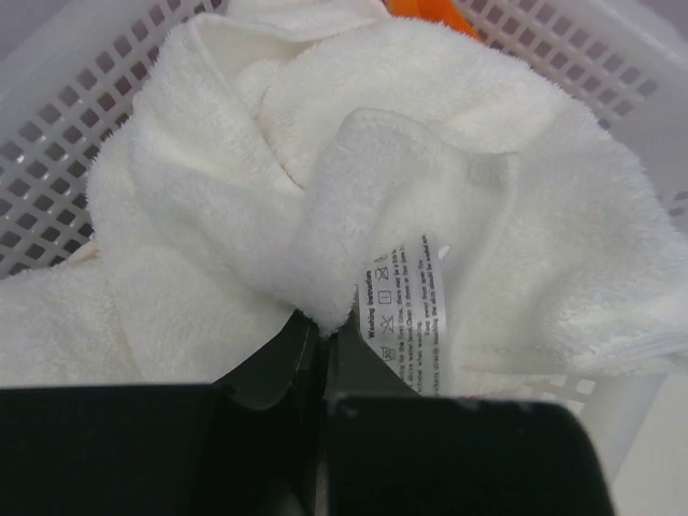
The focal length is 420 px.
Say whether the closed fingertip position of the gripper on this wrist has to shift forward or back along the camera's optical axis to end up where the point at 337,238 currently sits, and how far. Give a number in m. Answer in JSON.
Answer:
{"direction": "back", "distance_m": 0.023}

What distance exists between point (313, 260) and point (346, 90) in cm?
8.6

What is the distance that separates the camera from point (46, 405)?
0.107 feet

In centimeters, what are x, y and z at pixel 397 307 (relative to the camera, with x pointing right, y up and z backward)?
(1.7, -1.4, -12.8)

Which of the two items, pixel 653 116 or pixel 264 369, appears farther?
pixel 653 116

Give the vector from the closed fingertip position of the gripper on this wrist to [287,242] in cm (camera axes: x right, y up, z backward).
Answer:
(-1.3, 2.4, 1.1)

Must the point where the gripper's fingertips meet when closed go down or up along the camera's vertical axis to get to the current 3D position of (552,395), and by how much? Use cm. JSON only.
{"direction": "down", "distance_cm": 3.7}

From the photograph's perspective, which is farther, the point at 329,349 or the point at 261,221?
the point at 261,221

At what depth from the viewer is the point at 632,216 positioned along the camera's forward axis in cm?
14.2

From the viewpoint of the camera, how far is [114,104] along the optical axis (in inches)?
7.59

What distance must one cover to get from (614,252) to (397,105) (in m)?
0.10

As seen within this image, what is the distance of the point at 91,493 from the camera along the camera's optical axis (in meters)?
0.03

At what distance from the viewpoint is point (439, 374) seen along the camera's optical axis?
0.13 metres

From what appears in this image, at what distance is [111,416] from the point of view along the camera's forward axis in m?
0.03

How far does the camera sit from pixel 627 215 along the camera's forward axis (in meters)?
0.14

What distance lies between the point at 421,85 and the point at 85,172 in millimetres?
161

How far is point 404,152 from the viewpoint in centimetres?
14.5

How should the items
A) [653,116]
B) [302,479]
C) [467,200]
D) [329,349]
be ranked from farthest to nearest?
[653,116] > [467,200] > [329,349] > [302,479]

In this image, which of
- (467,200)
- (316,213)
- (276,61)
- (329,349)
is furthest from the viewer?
(276,61)

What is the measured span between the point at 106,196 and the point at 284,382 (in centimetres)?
14.4

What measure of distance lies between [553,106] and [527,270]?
7.8cm

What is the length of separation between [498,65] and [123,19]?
16.4 cm

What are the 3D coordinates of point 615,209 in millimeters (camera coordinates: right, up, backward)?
(95, 19, -145)

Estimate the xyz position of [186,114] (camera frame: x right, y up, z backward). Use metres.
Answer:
(-0.060, 0.058, -0.163)

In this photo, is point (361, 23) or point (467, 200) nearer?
point (467, 200)

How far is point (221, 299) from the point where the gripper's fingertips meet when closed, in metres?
0.04

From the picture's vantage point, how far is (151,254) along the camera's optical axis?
0.17m
